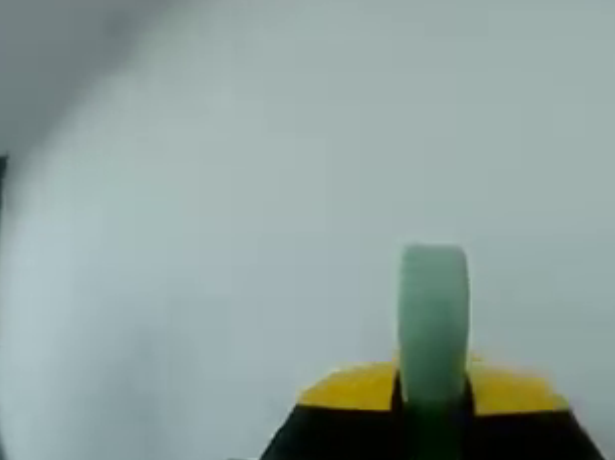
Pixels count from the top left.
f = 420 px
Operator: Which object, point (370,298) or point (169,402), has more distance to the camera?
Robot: point (169,402)
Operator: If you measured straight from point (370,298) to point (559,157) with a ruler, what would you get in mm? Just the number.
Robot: 392
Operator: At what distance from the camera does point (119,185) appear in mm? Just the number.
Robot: 1220
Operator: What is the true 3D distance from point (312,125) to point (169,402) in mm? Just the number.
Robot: 731
